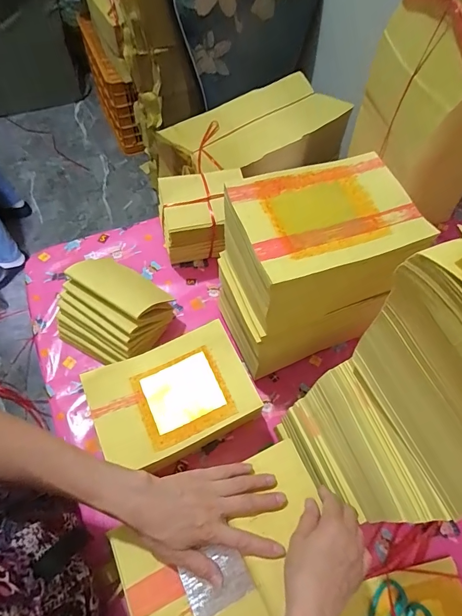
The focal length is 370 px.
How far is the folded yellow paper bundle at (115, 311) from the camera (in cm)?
65.5
